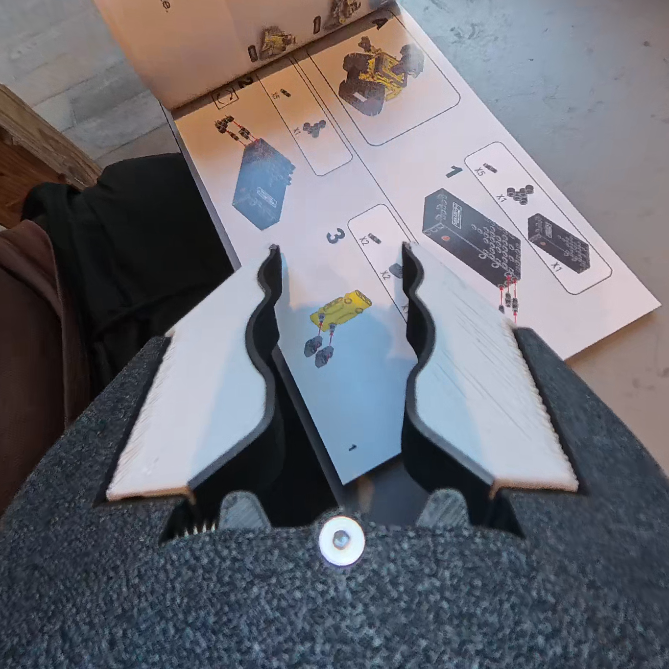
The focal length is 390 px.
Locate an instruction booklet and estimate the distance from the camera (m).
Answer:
(410, 205), 0.160 m

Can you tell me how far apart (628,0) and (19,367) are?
0.364m

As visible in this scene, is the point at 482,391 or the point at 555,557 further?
the point at 482,391

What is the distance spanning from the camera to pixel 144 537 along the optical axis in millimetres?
60

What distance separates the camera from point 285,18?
156mm

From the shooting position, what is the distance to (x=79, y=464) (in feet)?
0.227

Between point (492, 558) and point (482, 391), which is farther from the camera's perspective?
point (482, 391)

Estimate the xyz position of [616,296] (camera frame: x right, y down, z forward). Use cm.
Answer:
(10.3, -1.6, 13.9)

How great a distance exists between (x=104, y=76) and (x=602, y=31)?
1.469 m

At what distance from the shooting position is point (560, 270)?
14.4 centimetres

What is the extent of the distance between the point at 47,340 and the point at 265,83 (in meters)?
0.199

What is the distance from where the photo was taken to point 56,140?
86.4cm

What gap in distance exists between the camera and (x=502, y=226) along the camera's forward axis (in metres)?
0.152

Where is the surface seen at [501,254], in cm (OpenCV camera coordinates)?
(6.6, -3.3, 14.9)

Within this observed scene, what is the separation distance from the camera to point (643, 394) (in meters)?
0.132

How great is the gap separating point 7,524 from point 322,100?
18.7cm

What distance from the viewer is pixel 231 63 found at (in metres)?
0.167
